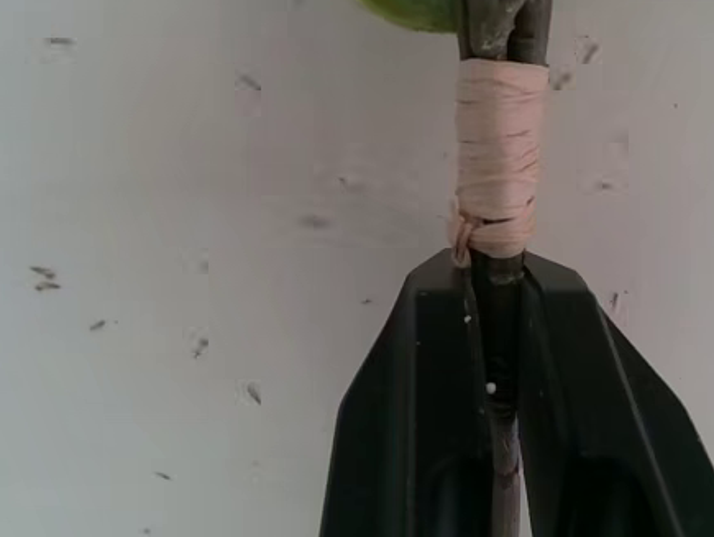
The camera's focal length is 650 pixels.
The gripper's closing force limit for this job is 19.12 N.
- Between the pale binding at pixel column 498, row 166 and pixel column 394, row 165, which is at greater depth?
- pixel column 394, row 165
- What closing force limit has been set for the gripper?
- The gripper's closing force limit is 19.12 N.
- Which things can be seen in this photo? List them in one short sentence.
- There are dark gripper jaws, a thin brown stem wrapped in a pale pinkish band, part of something green at the top, and a pale speckled surface.
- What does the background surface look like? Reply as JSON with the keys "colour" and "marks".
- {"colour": "pale grey", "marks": "scattered small dark specks"}
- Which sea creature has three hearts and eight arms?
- An octopus
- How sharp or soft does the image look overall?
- Somewhat soft and slightly blurry
